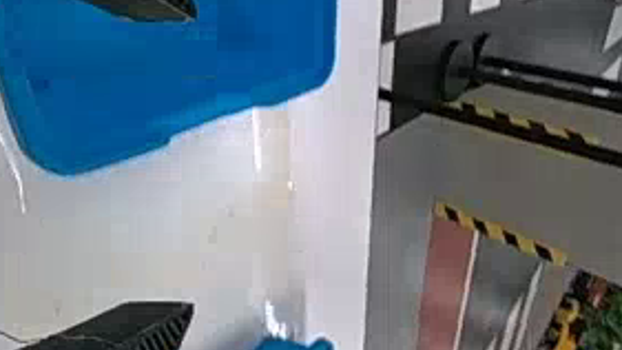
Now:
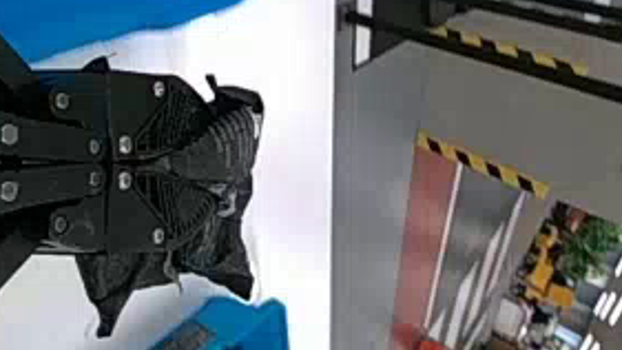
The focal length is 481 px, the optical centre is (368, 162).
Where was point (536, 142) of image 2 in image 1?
[552, 211]
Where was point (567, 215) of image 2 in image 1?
[588, 289]
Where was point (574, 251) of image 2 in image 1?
[597, 326]
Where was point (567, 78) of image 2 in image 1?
[578, 147]
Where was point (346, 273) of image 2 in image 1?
[364, 344]
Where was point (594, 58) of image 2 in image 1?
[603, 129]
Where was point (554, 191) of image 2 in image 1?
[572, 260]
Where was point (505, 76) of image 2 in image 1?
[518, 146]
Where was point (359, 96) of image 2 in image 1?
[379, 165]
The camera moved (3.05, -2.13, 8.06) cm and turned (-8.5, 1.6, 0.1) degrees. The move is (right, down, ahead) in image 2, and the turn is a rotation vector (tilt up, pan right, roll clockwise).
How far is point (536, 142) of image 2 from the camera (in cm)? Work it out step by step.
Match in image 1: (552, 211)
Lens distortion: small
Without the rotation = (552, 211) rotated by (8.5, -1.6, -0.1) degrees = (536, 139)
Shift in y = 139 - 142 = -3 px, too small to triangulate
Depth ~ 243.4 cm
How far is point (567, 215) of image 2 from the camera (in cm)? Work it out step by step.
Match in image 1: (588, 289)
Lens distortion: small
Without the rotation = (588, 289) rotated by (8.5, -1.6, -0.1) degrees = (566, 214)
Shift in x = 566 - 567 = -1 px, too small to triangulate
Depth ~ 1001.0 cm
